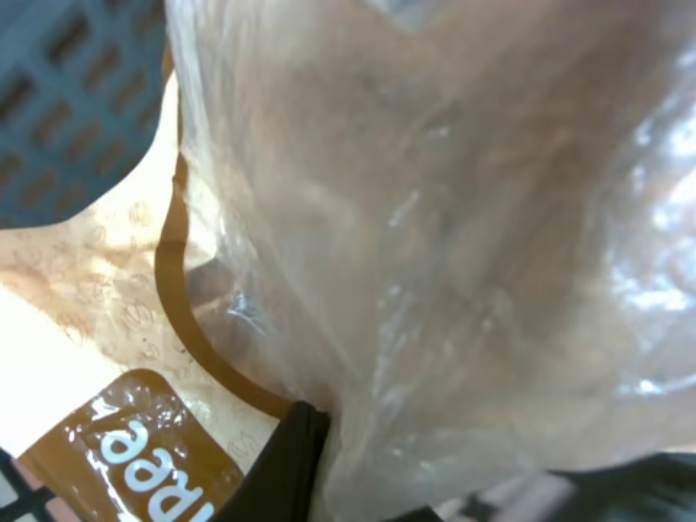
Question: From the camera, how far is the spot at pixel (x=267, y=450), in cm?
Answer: Approx. 7.2 cm

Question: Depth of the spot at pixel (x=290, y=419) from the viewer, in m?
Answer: Approx. 0.084 m

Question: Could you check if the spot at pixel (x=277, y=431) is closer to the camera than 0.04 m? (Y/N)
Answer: N

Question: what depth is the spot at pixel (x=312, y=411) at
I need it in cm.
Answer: Approx. 8.8 cm

